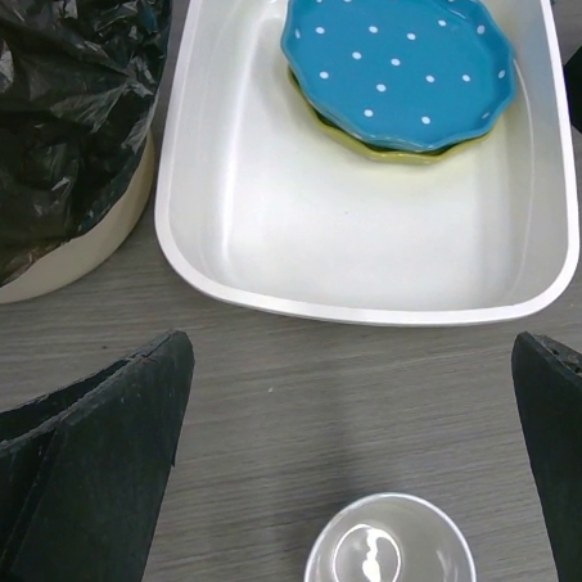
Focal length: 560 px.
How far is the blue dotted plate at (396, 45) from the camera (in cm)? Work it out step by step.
Physical span ≈ 19.1 cm
Edge pixels: (288, 58), (513, 58)
Span in pixels = 513 - 288 = 225 px
Depth = focal length * physical span / span in pixels = 560 * 19.1 / 225 = 47.5 cm
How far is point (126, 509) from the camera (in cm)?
10.4
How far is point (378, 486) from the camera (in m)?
0.37
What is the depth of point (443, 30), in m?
0.49
